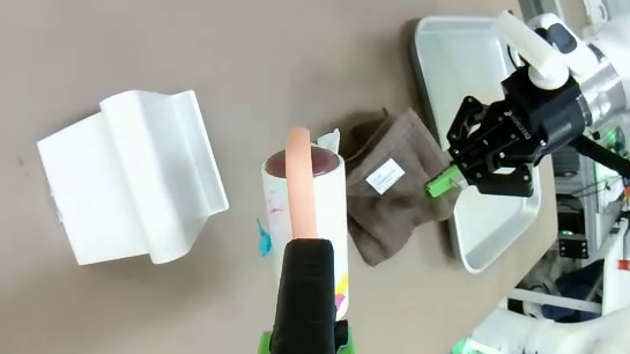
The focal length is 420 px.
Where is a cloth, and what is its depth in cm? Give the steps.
Location: (383, 220)
Endpoints: (372, 116), (411, 234)
Apparent size = √((411 - 372)² + (234 - 116)²) = 124 px
Real size ≈ 14.0 cm
Depth = focal length · real size / apparent size = 420 · 14.0 / 124 = 47.4 cm
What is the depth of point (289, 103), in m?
0.41
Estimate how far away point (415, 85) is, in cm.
49.7
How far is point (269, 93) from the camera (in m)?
0.39
